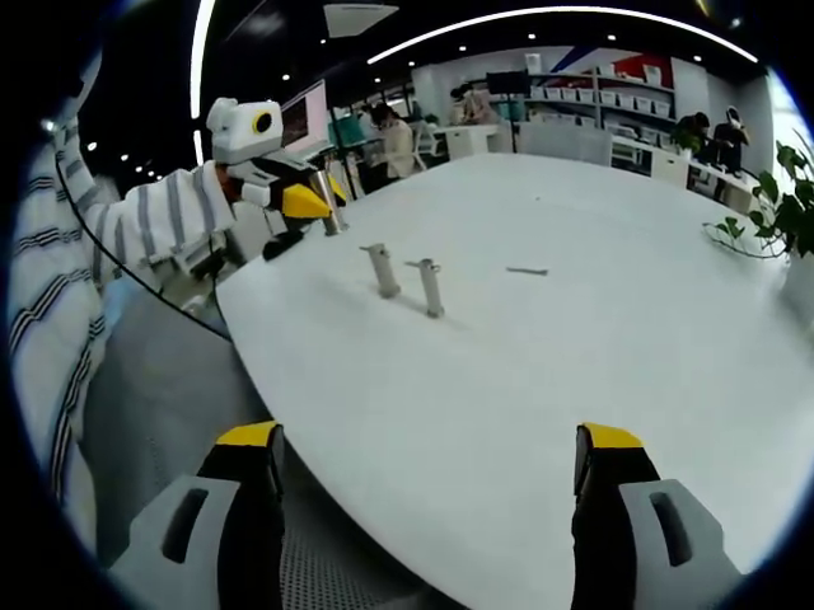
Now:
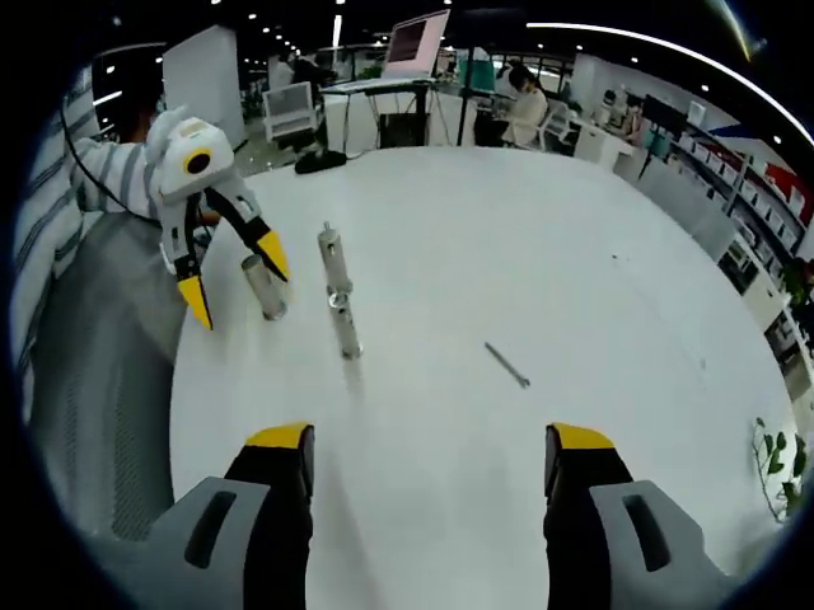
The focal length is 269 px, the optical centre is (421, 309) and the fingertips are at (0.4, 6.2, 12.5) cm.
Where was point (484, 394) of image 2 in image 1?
[532, 288]
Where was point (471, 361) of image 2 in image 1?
[509, 280]
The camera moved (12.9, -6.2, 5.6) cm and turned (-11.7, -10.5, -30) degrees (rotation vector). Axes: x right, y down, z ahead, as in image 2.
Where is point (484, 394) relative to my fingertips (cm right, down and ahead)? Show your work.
Match in image 1: (532, 288)
Lens distortion: small
Without the rotation = (532, 288) rotated by (11.7, 10.5, 30) degrees = (605, 309)
Shift in x = 605 - 484 = 121 px
Pixels from centre = 605 - 421 = 184 px
Depth = (focal length * move right - pixels from centre * move ahead) / shift = (269 * 12.9 - 184 * 5.6) / 121 = (3470.1 - 1030.4) / 121 = 2439.7 / 121 = 20.2 cm
Right of the camera: about 5.0 cm
Down from the camera: about 6.8 cm
Offset = (right, down, depth) - fingertips = (5.0, 6.8, 20.2) - (0.4, 6.2, 12.5) = (4.6, 0.6, 7.7) cm
If I closed now, would that point be between the fingertips? no
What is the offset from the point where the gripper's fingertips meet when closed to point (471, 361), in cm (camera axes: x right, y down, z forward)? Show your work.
Match in image 1: (509, 280)
Lens distortion: small
Without the rotation = (509, 280) rotated by (11.7, 10.5, 30) degrees = (587, 288)
Shift in x = 587 - 471 = 116 px
Pixels from centre = 587 - 421 = 166 px
Depth = (focal length * move right - pixels from centre * move ahead) / shift = (269 * 12.9 - 166 * 5.6) / 116 = (3470.1 - 929.6) / 116 = 2540.5 / 116 = 21.9 cm
Right of the camera: about 4.1 cm
Down from the camera: about 4.4 cm
Offset = (right, down, depth) - fingertips = (4.1, 4.4, 21.9) - (0.4, 6.2, 12.5) = (3.7, -1.8, 9.4) cm
If I closed now, would that point be between the fingertips? no
